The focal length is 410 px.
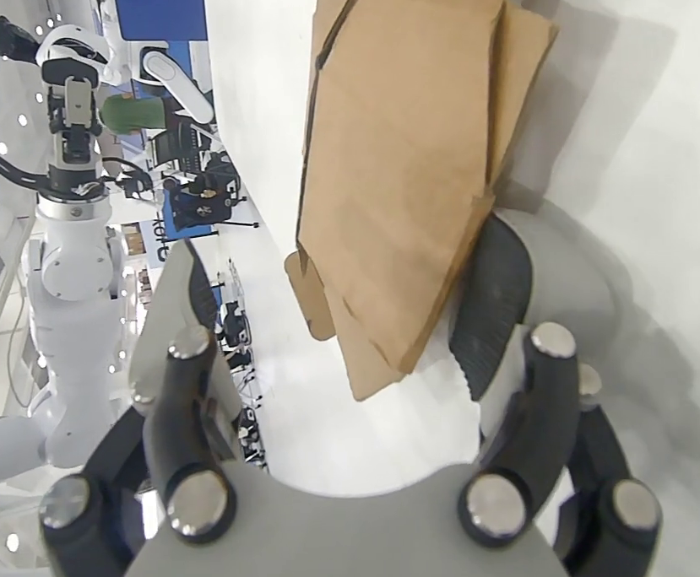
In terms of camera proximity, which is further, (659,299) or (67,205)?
(67,205)

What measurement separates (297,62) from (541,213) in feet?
0.666

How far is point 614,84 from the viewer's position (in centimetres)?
8.3

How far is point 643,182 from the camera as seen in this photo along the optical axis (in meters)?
0.084

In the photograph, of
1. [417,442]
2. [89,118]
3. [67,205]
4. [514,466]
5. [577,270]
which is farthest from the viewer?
[67,205]

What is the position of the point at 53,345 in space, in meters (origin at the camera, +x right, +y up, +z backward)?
(-0.369, -0.075, -0.504)

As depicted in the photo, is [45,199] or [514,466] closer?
[514,466]

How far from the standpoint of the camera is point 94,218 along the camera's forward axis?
0.458 m

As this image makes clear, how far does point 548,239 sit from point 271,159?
291 millimetres

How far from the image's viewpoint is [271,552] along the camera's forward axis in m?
0.059

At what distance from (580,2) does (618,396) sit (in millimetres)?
95

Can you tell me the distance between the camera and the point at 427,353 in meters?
0.181

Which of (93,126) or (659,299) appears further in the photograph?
(93,126)

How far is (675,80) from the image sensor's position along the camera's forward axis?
0.073 m

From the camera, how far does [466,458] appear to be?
172 mm

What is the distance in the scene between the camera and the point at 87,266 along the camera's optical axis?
1.553 ft

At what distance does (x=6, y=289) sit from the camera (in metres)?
5.090

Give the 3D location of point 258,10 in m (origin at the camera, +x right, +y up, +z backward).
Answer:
(-0.071, 0.224, -0.298)

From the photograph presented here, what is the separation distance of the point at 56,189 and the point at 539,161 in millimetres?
491

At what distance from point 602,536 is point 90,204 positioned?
52.5 cm

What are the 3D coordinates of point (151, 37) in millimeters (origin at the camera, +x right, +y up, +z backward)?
(-648, 823, -1213)

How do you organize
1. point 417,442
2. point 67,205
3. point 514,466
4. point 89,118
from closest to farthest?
point 514,466, point 417,442, point 89,118, point 67,205
